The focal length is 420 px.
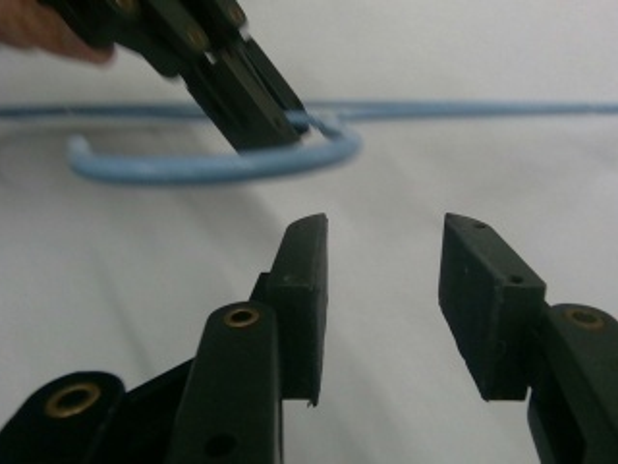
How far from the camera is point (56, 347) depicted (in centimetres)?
19.0

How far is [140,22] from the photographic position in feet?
0.432

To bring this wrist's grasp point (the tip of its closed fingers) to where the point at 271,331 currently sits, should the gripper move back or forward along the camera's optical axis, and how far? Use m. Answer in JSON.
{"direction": "back", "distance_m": 0.044}

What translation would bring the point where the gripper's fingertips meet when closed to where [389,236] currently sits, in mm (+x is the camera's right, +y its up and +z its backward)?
(20, 4, -92)

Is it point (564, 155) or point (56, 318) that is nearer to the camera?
point (56, 318)

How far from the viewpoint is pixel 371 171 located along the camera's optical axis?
0.738 ft

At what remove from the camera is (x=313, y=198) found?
21.9 cm

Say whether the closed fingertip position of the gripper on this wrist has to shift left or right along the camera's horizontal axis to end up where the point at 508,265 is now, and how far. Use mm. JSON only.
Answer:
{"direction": "right", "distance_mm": 18}

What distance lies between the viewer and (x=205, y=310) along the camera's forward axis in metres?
0.193

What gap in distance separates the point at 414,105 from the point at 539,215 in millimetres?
98

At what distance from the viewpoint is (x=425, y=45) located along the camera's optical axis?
0.906ft

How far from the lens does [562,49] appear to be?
264 mm

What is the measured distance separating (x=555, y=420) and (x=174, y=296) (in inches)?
6.61

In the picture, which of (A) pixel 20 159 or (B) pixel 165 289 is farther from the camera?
(A) pixel 20 159

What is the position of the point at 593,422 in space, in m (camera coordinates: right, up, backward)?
(0.036, -0.024, -0.050)

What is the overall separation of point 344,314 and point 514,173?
12.0 cm

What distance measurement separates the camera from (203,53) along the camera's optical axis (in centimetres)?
13.9

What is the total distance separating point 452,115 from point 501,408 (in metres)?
0.162

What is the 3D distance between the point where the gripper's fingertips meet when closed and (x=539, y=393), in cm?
5.2

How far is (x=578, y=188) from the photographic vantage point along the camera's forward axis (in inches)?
8.18

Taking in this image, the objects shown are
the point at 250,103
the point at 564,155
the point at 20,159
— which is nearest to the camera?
the point at 250,103

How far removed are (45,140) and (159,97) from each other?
6.8 cm

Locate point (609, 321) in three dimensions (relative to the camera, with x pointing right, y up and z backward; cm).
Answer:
(4.9, -1.5, -6.5)

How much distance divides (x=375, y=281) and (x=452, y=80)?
148 millimetres

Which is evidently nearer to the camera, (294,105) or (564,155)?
(294,105)

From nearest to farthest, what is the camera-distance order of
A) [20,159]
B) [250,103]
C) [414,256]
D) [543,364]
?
[543,364] < [250,103] < [414,256] < [20,159]

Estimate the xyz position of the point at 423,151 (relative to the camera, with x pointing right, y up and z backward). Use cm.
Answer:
(6.4, 4.5, -22.9)
